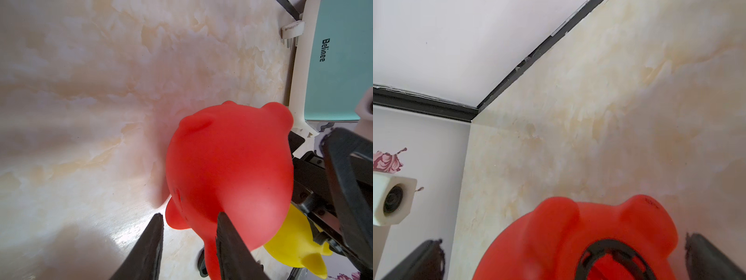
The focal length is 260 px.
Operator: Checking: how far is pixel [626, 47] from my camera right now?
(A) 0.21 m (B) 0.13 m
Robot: (A)
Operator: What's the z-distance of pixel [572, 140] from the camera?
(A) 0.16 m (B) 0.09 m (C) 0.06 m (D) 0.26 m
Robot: (D)
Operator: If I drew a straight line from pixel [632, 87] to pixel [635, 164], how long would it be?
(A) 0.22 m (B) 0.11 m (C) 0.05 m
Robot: (C)
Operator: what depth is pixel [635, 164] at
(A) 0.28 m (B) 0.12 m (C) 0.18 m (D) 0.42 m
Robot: (C)
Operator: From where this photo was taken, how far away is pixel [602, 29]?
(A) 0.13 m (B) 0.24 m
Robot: (B)
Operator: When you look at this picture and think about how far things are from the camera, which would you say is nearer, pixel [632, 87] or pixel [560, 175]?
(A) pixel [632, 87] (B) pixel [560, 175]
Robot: (A)
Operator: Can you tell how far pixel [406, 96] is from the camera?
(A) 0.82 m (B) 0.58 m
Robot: (B)
